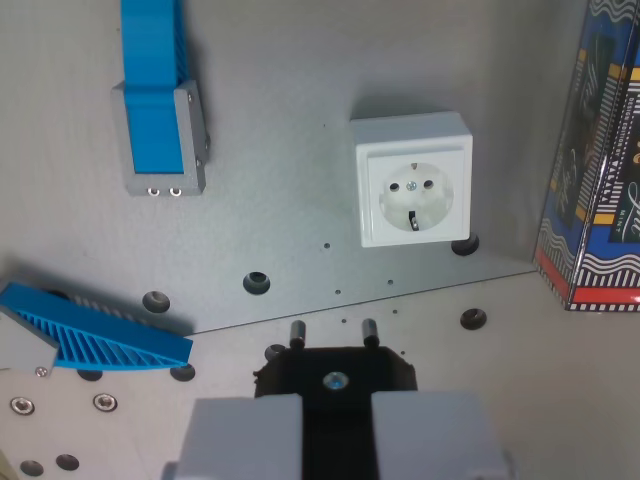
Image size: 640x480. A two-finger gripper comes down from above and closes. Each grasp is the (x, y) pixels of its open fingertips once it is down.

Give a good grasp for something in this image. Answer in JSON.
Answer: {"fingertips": [[335, 181], [480, 169]]}

